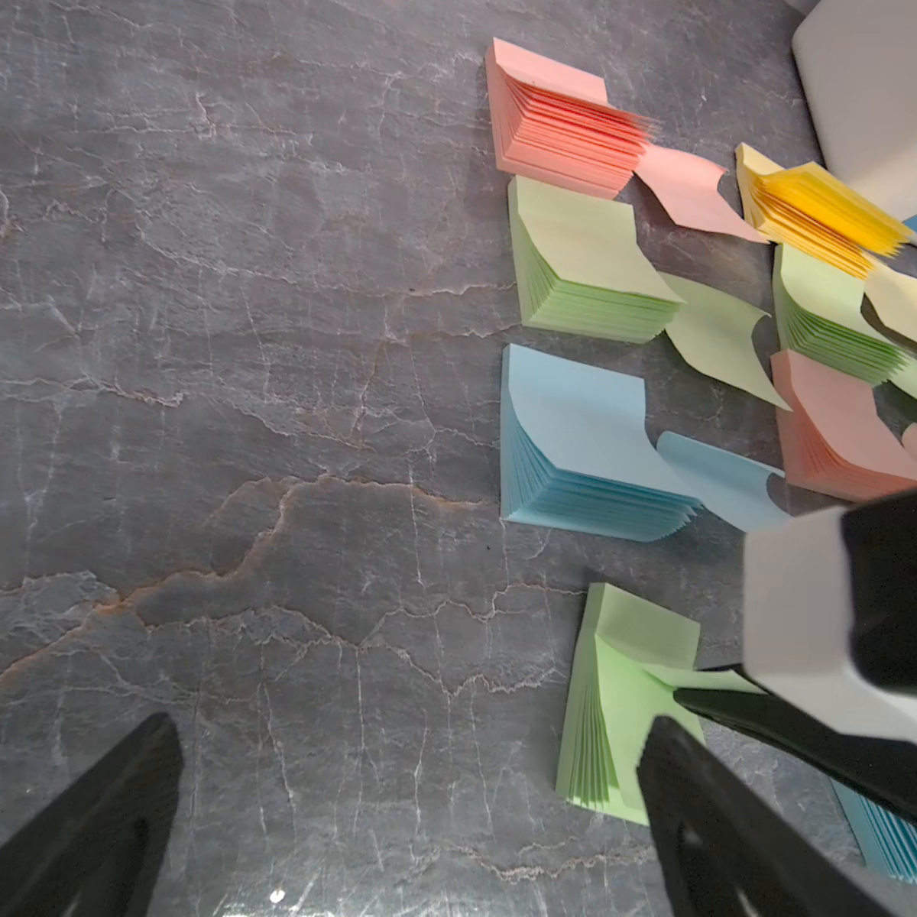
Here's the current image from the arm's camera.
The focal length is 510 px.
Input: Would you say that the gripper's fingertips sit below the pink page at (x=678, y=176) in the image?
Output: Yes.
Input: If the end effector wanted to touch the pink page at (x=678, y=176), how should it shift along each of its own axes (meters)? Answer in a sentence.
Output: Shift 0.172 metres right, 0.089 metres up and 0.293 metres forward.
